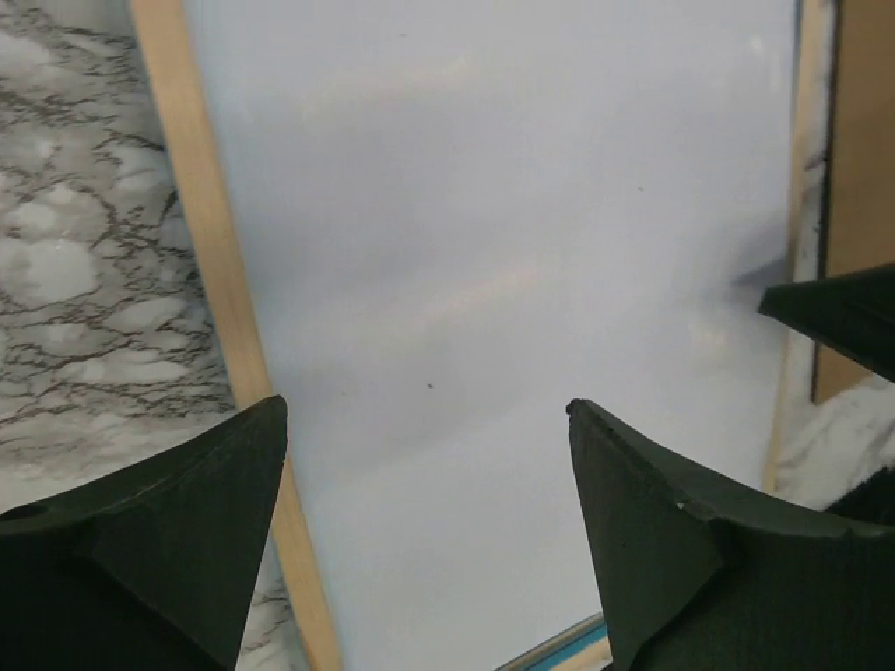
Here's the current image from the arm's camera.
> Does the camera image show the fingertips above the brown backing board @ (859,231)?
Nope
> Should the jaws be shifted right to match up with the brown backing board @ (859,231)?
Yep
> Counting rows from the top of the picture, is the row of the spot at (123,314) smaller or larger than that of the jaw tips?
Smaller
